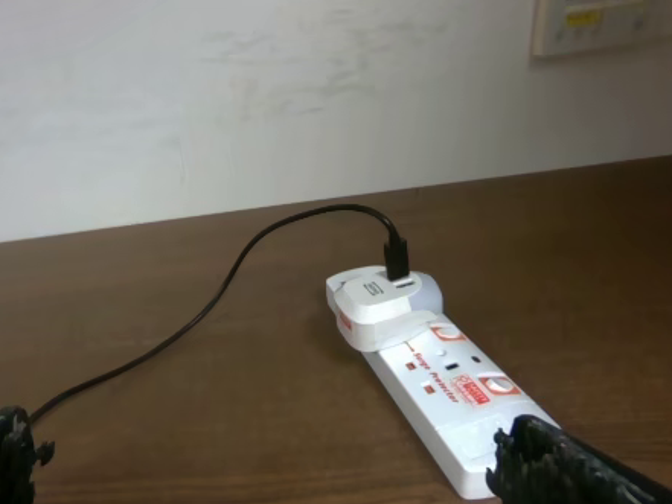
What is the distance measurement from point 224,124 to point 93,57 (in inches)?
6.25

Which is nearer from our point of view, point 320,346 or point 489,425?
point 489,425

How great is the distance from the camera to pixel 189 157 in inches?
22.83

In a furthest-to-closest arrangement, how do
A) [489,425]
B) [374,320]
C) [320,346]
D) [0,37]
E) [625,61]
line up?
1. [625,61]
2. [0,37]
3. [320,346]
4. [374,320]
5. [489,425]

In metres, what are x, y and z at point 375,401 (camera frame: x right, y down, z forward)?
(0.025, 0.099, 0.334)

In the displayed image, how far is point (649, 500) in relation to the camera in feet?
0.221

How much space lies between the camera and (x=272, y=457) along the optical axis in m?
0.296

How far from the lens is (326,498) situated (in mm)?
272

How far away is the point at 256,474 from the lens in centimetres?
28.6

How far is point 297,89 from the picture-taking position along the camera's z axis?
0.563m

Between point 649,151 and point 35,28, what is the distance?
73.7cm

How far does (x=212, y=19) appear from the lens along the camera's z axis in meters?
0.514

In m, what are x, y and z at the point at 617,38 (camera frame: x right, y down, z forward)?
(0.303, -0.232, 0.579)

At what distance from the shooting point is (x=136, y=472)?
0.288m

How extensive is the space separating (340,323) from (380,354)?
35 mm

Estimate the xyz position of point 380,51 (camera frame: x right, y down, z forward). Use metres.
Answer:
(0.047, -0.223, 0.559)

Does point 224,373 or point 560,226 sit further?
point 560,226

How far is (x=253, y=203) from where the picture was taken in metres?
0.619

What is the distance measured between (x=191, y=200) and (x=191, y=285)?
0.557 feet

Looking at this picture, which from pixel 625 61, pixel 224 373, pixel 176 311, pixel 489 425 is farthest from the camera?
pixel 625 61

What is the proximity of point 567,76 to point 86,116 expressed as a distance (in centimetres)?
55.7

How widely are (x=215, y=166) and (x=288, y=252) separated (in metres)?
0.158

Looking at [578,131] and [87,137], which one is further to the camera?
[578,131]
